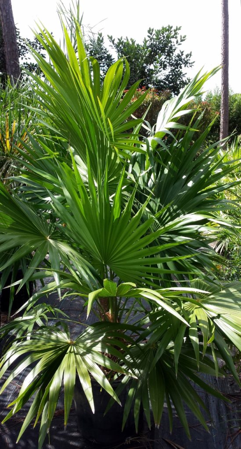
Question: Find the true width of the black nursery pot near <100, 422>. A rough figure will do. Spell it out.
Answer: Thirty-three centimetres

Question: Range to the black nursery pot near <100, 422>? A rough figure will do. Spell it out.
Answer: Two hundred fifty-one centimetres

